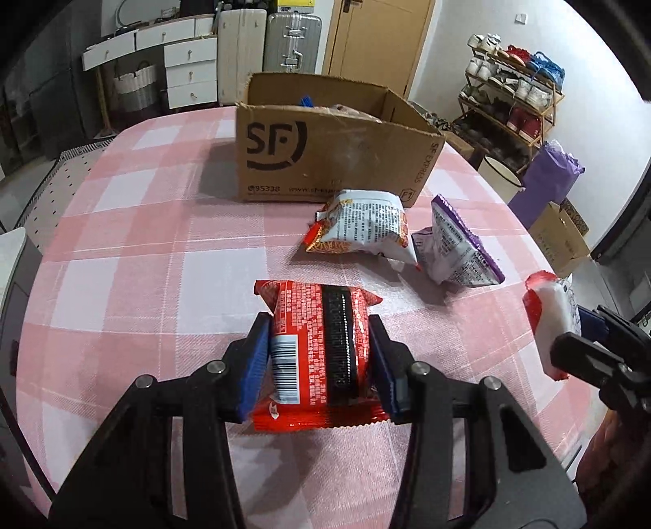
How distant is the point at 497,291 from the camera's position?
228mm

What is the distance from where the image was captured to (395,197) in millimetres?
208

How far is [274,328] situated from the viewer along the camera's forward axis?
0.345ft

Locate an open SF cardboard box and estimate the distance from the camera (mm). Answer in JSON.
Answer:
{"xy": [337, 162], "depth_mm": 222}

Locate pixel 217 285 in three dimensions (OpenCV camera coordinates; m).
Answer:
(-0.082, 0.024, 0.189)

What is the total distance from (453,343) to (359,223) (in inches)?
5.15

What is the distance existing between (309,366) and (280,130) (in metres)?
0.179

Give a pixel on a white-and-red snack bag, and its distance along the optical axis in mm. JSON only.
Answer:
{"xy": [361, 224], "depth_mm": 191}

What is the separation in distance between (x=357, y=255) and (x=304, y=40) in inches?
68.46

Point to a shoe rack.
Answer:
(512, 101)

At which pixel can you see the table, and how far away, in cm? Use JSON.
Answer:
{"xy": [142, 243], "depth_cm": 20.1}

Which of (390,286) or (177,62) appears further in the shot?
(177,62)

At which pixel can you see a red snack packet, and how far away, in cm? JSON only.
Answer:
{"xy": [317, 346], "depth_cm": 9.7}

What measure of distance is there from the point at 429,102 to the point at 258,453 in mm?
2949

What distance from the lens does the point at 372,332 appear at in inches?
4.05

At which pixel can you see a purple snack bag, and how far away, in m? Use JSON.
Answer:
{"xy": [459, 248], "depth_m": 0.174}

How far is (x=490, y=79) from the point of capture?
41.09 inches

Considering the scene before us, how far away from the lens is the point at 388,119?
12.00 inches

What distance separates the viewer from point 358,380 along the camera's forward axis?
3.69 inches

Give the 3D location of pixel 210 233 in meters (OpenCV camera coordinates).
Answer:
(-0.102, -0.021, 0.221)

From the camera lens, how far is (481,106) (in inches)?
50.17

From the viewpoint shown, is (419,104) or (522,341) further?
(419,104)

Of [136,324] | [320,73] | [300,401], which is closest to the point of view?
[300,401]
